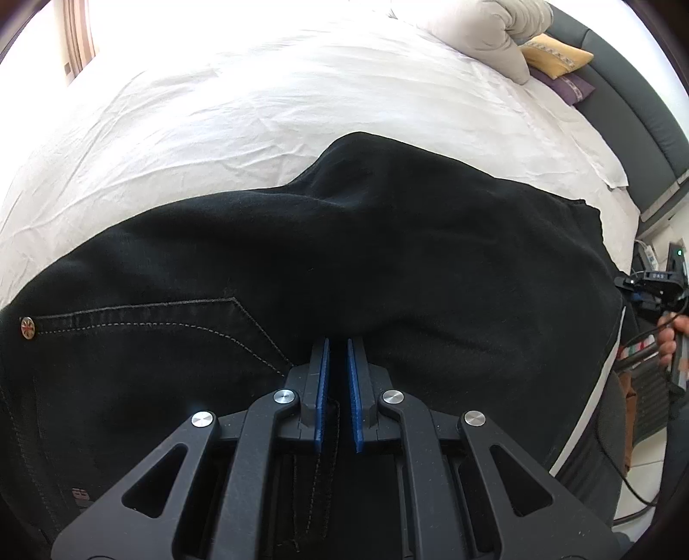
Length of the straight line joining the spot at [259, 385] and the spot at [228, 246] (m)? Format: JSON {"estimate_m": 0.070}
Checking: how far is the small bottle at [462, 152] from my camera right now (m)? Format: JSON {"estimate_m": null}
Locate the white bed and estimate the distance from the camera (m). Format: JSON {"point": [259, 108], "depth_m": 0.197}
How far off is the spot at [153, 435] from whoever took this picture (m)? Format: JSON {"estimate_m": 0.086}
